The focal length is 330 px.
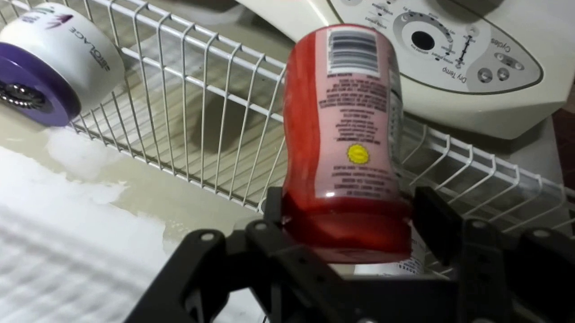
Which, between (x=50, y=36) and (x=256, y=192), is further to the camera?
(x=256, y=192)

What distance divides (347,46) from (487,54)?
1.329 feet

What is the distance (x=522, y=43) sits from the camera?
1.554 ft

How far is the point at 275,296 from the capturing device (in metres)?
0.10

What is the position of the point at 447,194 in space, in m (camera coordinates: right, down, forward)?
(0.177, 0.035, 0.371)

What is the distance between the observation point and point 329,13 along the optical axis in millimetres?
443

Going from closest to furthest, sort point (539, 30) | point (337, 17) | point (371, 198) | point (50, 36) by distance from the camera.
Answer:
point (371, 198)
point (50, 36)
point (337, 17)
point (539, 30)

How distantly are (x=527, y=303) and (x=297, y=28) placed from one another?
44.4 cm

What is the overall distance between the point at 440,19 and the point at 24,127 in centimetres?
67.2

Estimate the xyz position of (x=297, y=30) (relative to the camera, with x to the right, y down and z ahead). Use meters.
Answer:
(0.010, -0.195, 0.481)

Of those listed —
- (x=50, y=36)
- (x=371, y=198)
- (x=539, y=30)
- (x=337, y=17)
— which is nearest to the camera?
(x=371, y=198)

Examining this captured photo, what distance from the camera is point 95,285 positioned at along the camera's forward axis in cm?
46.8

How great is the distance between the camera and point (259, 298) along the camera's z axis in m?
0.12

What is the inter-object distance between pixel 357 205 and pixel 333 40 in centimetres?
8.3

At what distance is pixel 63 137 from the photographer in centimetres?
55.2

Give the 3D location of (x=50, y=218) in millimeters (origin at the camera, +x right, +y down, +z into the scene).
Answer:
(-359, 82, 494)

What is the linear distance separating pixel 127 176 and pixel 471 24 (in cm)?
57.5

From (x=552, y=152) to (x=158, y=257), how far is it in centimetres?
99.8

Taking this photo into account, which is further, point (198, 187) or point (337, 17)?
point (198, 187)

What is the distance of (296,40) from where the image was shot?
49.2cm

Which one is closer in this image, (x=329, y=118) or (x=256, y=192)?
(x=329, y=118)

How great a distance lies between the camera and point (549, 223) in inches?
13.76

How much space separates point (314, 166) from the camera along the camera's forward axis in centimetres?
14.7
